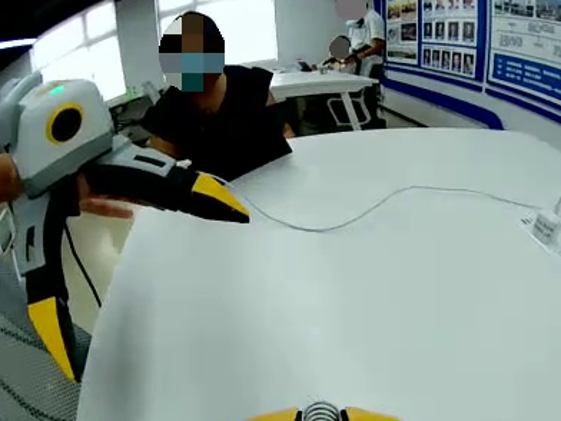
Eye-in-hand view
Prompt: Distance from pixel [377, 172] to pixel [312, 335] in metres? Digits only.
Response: 0.354

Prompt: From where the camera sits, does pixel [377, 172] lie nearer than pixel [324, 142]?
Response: Yep.

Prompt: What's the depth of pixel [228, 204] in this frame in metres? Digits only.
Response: 0.212

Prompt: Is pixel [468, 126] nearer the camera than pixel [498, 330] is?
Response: Nope.

